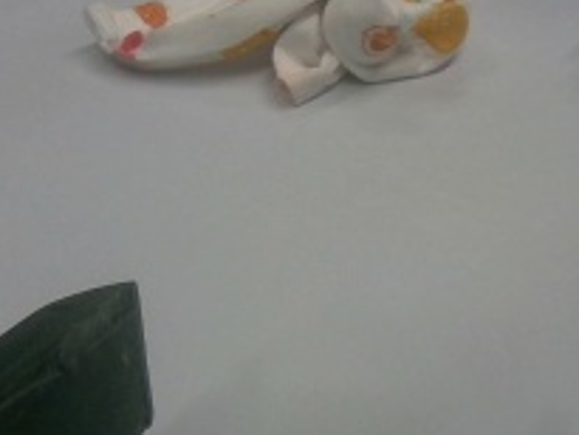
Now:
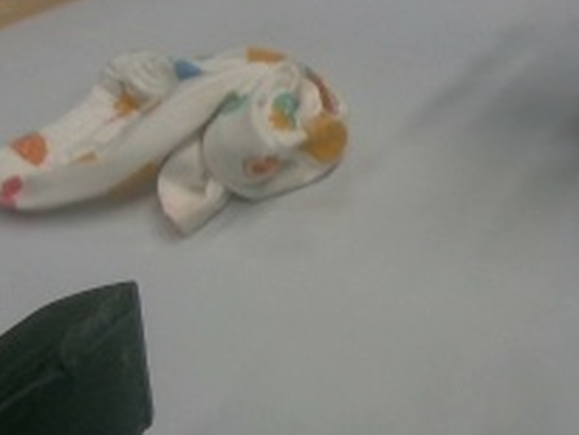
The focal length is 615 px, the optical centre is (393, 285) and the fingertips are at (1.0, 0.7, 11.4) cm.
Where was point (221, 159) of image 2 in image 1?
[341, 29]
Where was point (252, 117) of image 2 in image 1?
out of view
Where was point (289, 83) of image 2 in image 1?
out of view
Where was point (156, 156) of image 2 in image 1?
[275, 23]
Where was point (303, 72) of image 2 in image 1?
out of view
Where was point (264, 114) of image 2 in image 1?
out of view
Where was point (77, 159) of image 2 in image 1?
[197, 19]
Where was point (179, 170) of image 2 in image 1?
[296, 41]
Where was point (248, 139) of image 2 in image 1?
[372, 6]
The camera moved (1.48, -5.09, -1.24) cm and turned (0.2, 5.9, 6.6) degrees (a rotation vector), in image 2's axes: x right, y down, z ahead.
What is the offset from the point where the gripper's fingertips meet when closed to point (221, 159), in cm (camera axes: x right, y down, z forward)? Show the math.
Same point in image 1: (341, 29)
Lens distortion: small
Corrected for the turn = (341, 29) rotated by (-0.2, -5.9, -6.6) degrees = (247, 39)
Shift in y = 39 - 159 = -120 px
Pixels from centre = 39 - 285 = -246 px
Depth = (focal length * move down - pixels from centre * move ahead) / shift = (615 * (-5.09) - (-246) * (-1.24)) / (-120) = (-3130.35 - 305.04) / (-120) = -3435.39 / (-120) = 28.6 cm
Right of the camera = (x - centre x) * depth / focal length = (221 - 393) * 28.6 / 615 = -8.0 cm
Down from the camera = (y - centre y) * depth / focal length = (159 - 285) * 28.6 / 615 = -5.9 cm
Offset = (right, down, depth) - fingertips = (-8.0, -5.9, 28.6) - (1.0, 0.7, 11.4) = (-9.0, -6.6, 17.2) cm
Between the fingers? no
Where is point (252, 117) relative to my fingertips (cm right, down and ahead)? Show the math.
Same point in image 1: out of view, so can't triangulate
Depth: about 27.4 cm
Right of the camera = (x - centre x) * depth / focal length = (252 - 393) * 27.4 / 615 = -6.3 cm
Down from the camera = (y - centre y) * depth / focal length = (117 - 285) * 27.4 / 615 = -7.5 cm
Offset = (right, down, depth) - fingertips = (-6.3, -7.5, 27.4) - (1.0, 0.7, 11.4) = (-7.3, -8.2, 16.0) cm
Between the fingers? no
